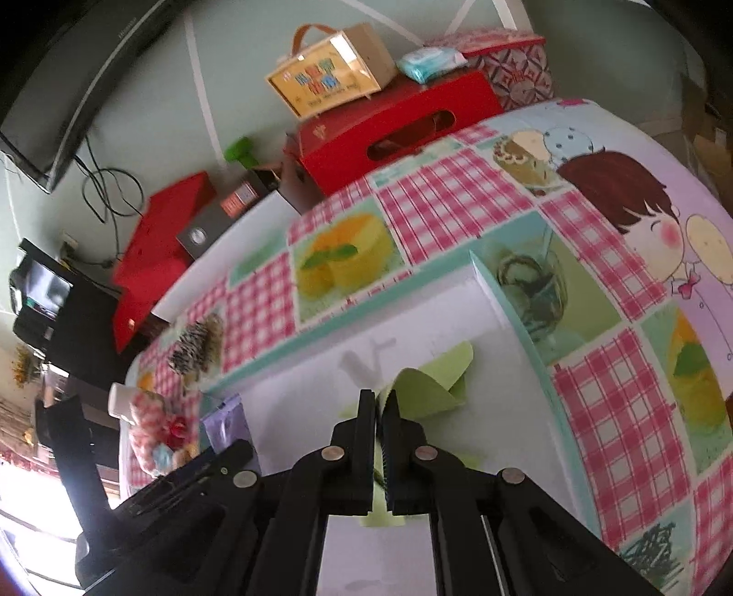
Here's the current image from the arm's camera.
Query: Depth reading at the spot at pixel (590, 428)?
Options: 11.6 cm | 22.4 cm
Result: 11.6 cm
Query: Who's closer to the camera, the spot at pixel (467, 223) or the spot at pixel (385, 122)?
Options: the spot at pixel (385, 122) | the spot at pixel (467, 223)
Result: the spot at pixel (467, 223)
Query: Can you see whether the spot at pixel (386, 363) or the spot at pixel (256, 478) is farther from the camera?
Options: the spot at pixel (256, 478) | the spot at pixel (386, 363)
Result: the spot at pixel (386, 363)
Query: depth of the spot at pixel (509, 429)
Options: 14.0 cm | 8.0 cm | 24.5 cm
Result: 14.0 cm
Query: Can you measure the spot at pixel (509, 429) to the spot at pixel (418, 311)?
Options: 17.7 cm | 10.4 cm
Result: 10.4 cm
